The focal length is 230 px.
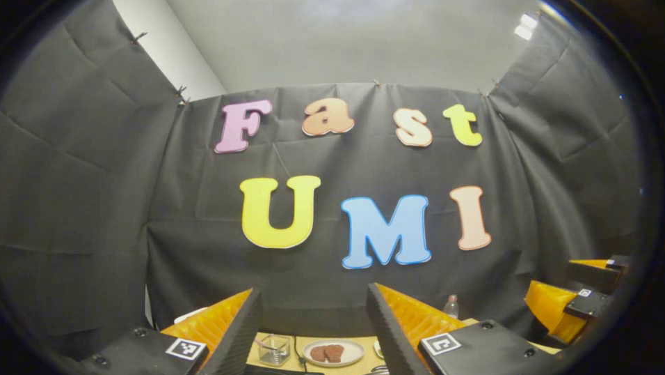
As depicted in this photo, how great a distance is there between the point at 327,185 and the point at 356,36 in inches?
87.45

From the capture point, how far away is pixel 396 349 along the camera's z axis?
0.072 metres

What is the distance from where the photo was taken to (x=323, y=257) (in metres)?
0.838

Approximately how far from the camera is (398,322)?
3.71 inches

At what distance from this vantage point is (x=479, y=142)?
100.7 centimetres

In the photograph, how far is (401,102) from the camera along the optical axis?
114.3 cm

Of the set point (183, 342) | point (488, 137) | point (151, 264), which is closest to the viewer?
point (183, 342)

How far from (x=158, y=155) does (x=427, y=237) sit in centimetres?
145.8

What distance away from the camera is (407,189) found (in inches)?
36.88

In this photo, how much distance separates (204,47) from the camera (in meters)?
1.972

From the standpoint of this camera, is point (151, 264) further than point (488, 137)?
No

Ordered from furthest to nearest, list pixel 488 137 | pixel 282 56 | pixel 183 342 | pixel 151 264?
pixel 282 56
pixel 488 137
pixel 151 264
pixel 183 342

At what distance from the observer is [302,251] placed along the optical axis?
2.763ft

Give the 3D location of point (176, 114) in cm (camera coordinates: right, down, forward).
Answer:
(-104.6, -57.9, 116.8)

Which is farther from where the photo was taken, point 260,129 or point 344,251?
point 260,129

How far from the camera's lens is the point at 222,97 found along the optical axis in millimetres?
1231

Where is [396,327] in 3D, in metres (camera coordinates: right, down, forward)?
(0.035, 0.080, 0.088)

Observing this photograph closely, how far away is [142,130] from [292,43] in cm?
212.3

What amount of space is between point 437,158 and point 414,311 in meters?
1.032

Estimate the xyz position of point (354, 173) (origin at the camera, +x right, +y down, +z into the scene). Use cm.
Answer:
(9.7, -6.7, 96.8)

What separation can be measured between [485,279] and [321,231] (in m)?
0.809

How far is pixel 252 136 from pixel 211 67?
2410mm

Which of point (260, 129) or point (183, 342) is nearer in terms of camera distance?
point (183, 342)
